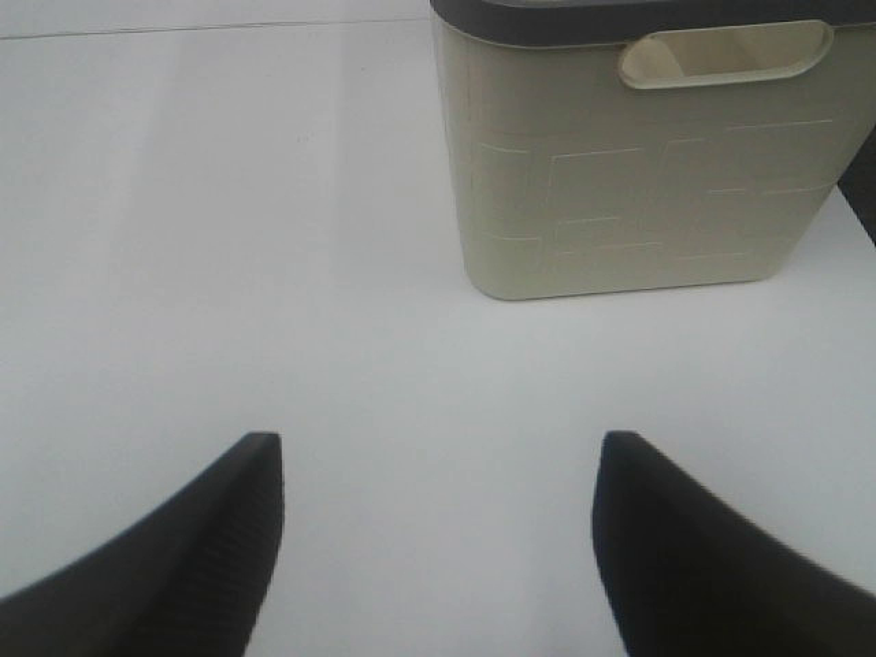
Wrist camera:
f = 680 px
What is the Euclidean distance from the gripper fingertips to the beige bin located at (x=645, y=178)?
Answer: 27.3 centimeters in a straight line.
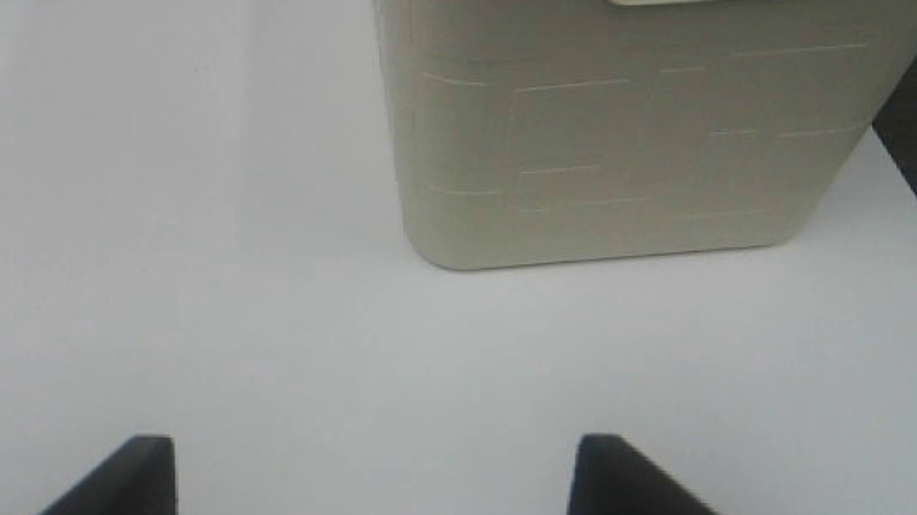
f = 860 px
What is the Euclidean distance from the gripper fingertips to the beige bin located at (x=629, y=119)?
Answer: 27.3 centimeters in a straight line.
